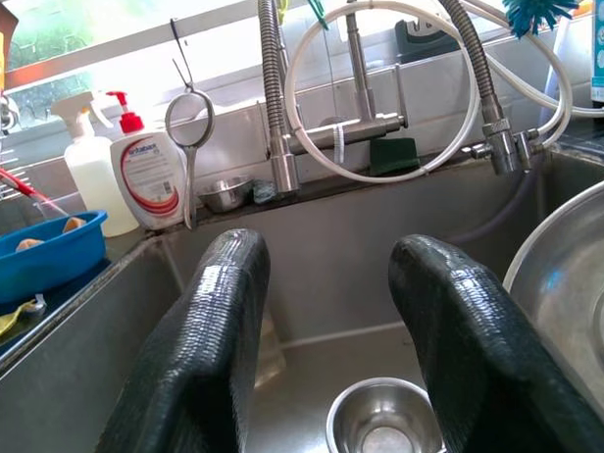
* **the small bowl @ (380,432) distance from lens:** 40 centimeters
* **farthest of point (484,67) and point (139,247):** point (139,247)
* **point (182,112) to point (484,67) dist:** 38 centimeters
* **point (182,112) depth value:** 54 centimeters
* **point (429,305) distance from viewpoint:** 8 centimeters
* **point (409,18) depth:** 53 centimeters
